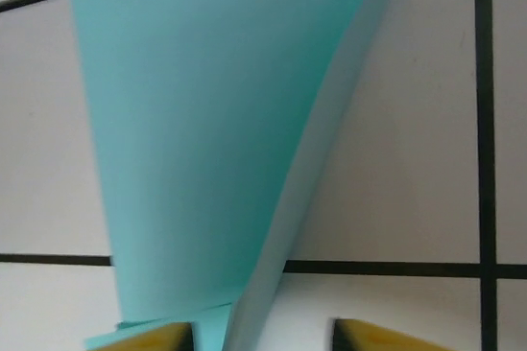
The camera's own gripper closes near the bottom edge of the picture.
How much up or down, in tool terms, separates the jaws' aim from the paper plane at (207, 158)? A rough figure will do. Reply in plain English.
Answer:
Relative to where the jaws point in the wrist view, the paper plane at (207, 158) is 0.03 meters up.
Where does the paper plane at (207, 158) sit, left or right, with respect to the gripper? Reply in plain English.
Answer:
With the gripper as reference, the paper plane at (207, 158) sits to the left.
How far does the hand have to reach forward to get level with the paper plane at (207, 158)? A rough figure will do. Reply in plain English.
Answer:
Along where the gripper points, the separation between its tips and the paper plane at (207, 158) is 0.04 meters.
